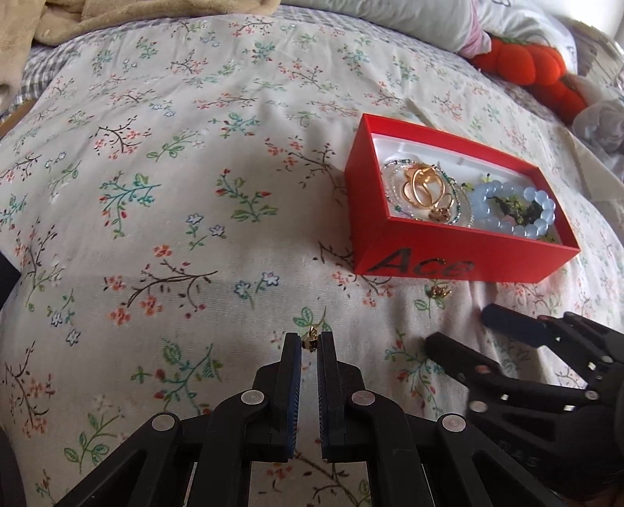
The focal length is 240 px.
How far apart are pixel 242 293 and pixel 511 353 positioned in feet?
0.625

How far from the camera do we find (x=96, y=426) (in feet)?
0.299

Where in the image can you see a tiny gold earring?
[312, 338]

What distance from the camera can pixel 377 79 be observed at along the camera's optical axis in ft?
1.092

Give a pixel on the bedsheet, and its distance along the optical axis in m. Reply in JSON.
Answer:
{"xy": [176, 218], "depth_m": 0.161}

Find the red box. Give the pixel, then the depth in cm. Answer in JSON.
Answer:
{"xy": [449, 259], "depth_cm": 16.3}

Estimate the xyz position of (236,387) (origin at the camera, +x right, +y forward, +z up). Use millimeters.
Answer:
(-36, 122, -58)

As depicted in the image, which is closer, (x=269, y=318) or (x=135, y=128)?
(x=269, y=318)

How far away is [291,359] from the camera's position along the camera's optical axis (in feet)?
0.318

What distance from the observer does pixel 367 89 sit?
333mm

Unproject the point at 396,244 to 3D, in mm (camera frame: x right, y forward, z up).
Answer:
(44, 148, 10)

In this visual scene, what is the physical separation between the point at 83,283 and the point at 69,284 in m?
0.011

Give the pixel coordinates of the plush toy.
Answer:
[534,66]

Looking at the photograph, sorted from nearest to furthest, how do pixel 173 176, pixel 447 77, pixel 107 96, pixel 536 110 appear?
pixel 173 176, pixel 107 96, pixel 447 77, pixel 536 110

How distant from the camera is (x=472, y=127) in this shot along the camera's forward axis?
0.361 metres

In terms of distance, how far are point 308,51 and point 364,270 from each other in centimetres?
33.3

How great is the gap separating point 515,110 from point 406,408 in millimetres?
562

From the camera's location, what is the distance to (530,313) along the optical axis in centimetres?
18.0

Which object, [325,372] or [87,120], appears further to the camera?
[87,120]

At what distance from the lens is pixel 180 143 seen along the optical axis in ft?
0.631

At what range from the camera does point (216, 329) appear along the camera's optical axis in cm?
13.4
